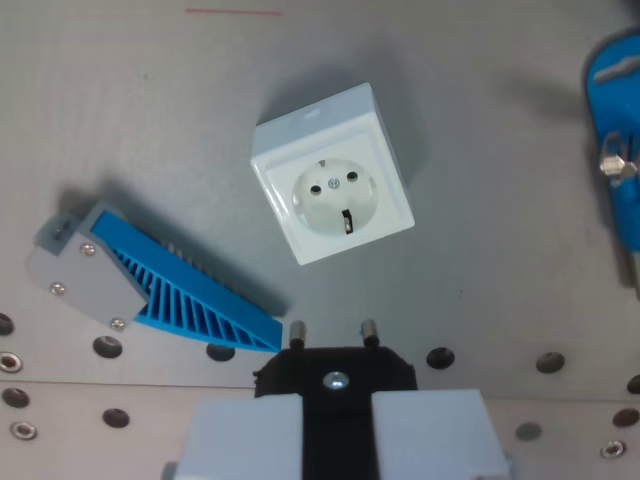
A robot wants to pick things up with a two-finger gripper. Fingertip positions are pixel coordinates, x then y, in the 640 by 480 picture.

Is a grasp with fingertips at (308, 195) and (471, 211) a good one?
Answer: No

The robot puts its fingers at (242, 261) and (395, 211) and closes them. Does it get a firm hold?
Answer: No

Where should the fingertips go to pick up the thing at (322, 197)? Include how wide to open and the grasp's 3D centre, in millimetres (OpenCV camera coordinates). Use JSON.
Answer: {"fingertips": [[256, 199], [412, 142]], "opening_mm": 83, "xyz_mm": [6, -40, 302]}

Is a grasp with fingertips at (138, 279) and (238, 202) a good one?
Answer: No

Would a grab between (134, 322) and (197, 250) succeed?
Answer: Yes

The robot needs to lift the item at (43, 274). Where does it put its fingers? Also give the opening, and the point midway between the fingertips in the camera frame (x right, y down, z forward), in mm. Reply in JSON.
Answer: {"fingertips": [[141, 328], [197, 235]], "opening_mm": 72, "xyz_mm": [-86, 18, 342]}

